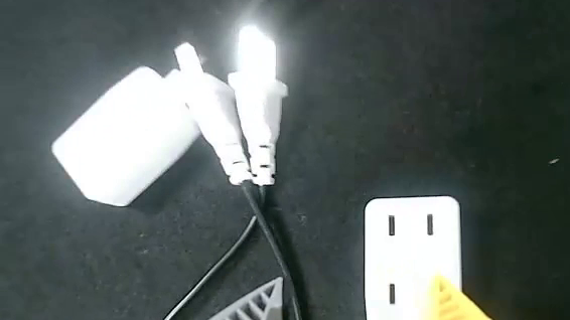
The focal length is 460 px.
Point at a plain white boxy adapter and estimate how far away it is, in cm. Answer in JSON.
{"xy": [139, 127], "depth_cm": 16.9}
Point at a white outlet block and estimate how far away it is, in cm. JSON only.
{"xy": [413, 232], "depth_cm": 14.6}
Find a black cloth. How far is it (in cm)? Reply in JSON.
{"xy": [490, 97], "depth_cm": 16.3}
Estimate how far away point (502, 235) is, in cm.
15.9
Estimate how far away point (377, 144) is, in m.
0.170
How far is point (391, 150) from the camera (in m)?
0.169
